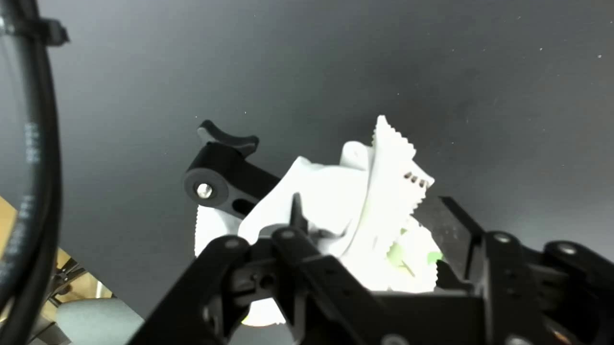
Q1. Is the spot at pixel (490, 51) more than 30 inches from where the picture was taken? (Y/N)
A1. N

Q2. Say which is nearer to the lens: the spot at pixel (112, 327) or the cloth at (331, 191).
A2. The cloth at (331, 191)

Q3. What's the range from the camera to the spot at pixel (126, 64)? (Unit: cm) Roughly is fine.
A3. 39 centimetres

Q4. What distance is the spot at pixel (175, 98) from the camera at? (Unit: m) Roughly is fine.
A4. 0.41 metres

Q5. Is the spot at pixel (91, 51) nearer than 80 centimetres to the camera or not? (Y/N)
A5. Y

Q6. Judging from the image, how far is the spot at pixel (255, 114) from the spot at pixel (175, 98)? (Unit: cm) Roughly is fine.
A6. 9 centimetres

